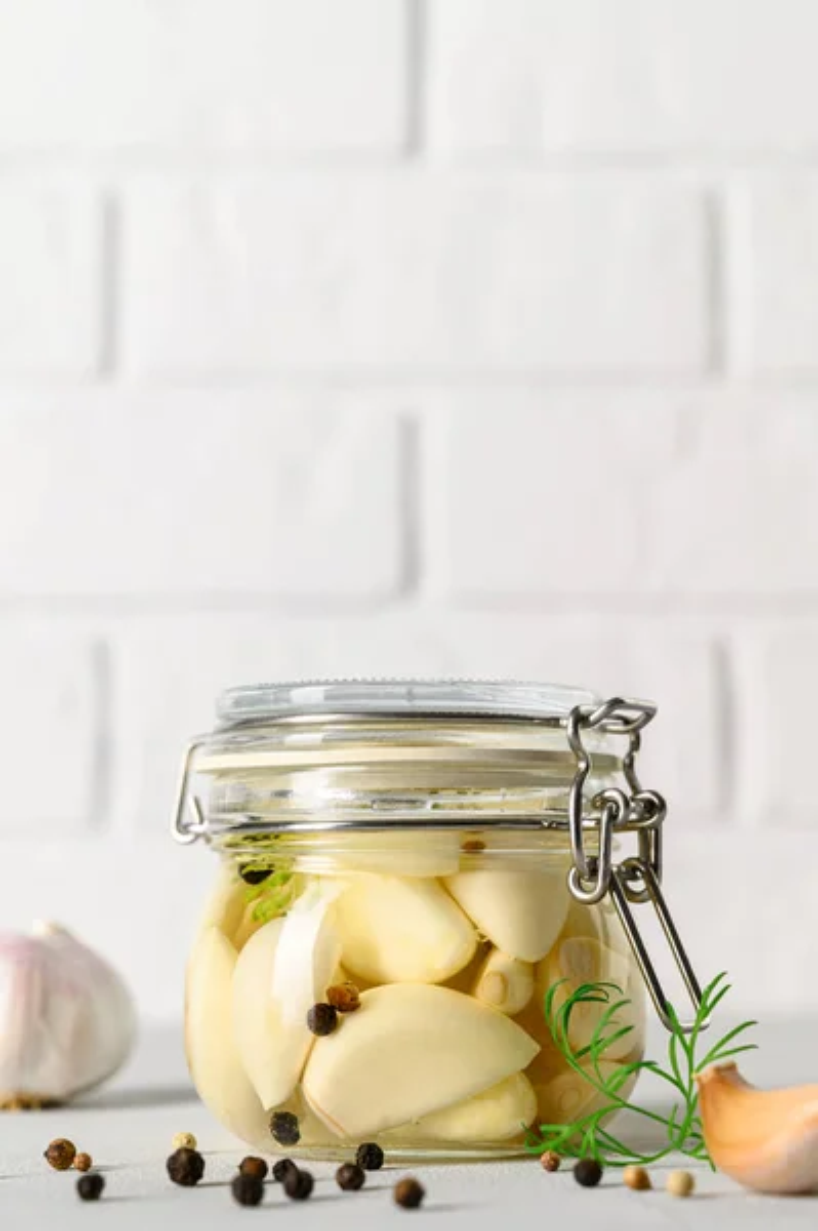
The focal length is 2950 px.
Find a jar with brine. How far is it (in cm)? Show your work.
Location: (415, 911)
Endpoints: (247, 1141), (579, 690)
Apparent span = √((579 - 247)² + (1141 - 690)²) = 560 px
Actual span ≈ 11.3 cm
Distance = focal length · actual span / apparent span = 2950 · 11.3 / 560 = 59.5 cm
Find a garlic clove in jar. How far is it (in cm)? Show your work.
Location: (411, 1057)
Endpoints: (304, 1088), (517, 1026)
Apparent span = √((517 - 304)² + (1088 - 1026)²) = 222 px
Actual span ≈ 4.3 cm
Distance = focal length · actual span / apparent span = 2950 · 4.3 / 222 = 57.1 cm
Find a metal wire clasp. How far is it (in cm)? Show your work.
Location: (648, 846)
Endpoints: (591, 706), (665, 1026)
Apparent span = √((665 - 591)² + (1026 - 706)²) = 328 px
Actual span ≈ 6.8 cm
Distance = focal length · actual span / apparent span = 2950 · 6.8 / 328 = 61.2 cm
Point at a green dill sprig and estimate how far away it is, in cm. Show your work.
Location: (620, 1076)
Endpoints: (527, 1149), (728, 989)
Apparent span = √((728 - 527)² + (1149 - 989)²) = 257 px
Actual span ≈ 5.2 cm
Distance = focal length · actual span / apparent span = 2950 · 5.2 / 257 = 59.7 cm
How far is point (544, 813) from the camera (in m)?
0.604
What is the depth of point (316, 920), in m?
0.591
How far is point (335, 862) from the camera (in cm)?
59.7
